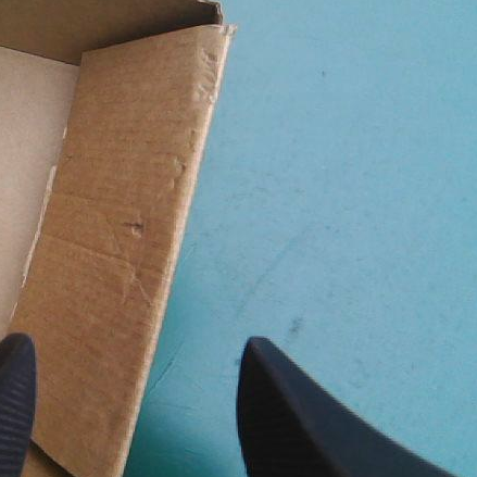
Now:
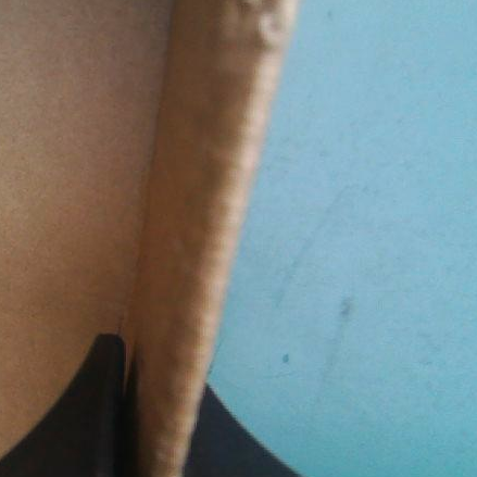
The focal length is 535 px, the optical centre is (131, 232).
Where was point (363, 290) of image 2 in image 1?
[313, 313]
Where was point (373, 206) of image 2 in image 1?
[333, 243]
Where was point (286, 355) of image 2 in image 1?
[238, 360]
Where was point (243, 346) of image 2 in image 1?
[203, 345]
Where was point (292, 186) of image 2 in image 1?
[267, 214]
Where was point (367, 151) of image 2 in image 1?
[335, 195]
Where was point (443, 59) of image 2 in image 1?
[411, 128]
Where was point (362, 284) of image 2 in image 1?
[313, 307]
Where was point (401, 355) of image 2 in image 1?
[338, 375]
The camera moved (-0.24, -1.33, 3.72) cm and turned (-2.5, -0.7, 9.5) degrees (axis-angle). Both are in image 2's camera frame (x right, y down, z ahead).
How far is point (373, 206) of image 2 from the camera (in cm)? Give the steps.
In image 1: (333, 243)
Lens distortion: small
Corrected for the turn = (333, 243) rotated by (2.5, 0.7, -9.5) degrees = (338, 186)
Parallax in x = 338 − 373 = -35 px
Pixels from centre = 338 − 131 = 207 px
Depth = (focal length × move right − pixels from centre × move ahead) ÷ parallax = (535 × (-0.24) − 207 × 3.72) ÷ (-35) = (-128.4 − 770.04) ÷ (-35) = -898.44 ÷ (-35) = 25.7 cm
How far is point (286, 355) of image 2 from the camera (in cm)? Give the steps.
In image 1: (238, 360)
Lens distortion: small
Corrected for the turn = (238, 360) rotated by (2.5, 0.7, -9.5) degrees = (261, 316)
Parallax in y = 316 − 355 = -39 px
Pixels from centre = 316 − 232 = 84 px
Depth = (focal length × move down − pixels from centre × move ahead) ÷ parallax = (535 × (-1.33) − 84 × 3.72) ÷ (-39) = (-711.55 − 312.48) ÷ (-39) = -1024.03 ÷ (-39) = 26.3 cm
